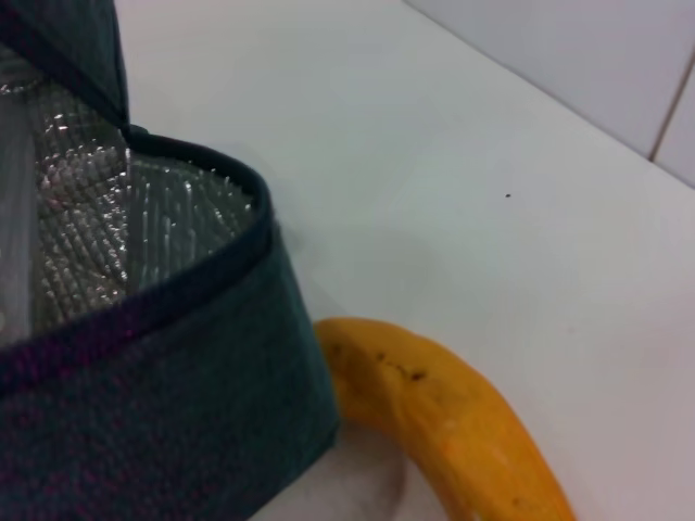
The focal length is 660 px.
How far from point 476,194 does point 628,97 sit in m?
0.10

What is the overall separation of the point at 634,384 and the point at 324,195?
164 millimetres

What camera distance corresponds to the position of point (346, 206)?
0.32 meters

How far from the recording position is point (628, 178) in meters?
0.35

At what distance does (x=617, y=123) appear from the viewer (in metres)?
0.36

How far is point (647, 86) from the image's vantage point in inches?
13.29

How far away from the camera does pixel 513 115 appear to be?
0.38 meters

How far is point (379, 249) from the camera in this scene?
0.30 meters

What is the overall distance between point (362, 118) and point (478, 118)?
6.7 cm

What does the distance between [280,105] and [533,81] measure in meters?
0.15

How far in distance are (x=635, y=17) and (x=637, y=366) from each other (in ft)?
0.57

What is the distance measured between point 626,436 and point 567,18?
0.23 m

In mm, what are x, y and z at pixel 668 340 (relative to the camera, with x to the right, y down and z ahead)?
(131, 32, 277)

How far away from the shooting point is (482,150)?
14.10 inches

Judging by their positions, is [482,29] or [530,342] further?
[482,29]

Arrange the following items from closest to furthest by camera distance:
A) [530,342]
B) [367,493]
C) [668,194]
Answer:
[367,493]
[530,342]
[668,194]

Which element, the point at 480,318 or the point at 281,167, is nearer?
the point at 480,318

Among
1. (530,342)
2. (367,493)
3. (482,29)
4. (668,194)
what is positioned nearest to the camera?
(367,493)

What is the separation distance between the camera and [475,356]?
267 millimetres

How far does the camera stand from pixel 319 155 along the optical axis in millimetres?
349

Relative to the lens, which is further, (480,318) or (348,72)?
(348,72)

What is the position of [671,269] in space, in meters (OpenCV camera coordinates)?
(0.145, 0.003, 0.305)

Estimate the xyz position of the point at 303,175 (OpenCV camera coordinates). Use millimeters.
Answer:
(-26, -45, 338)
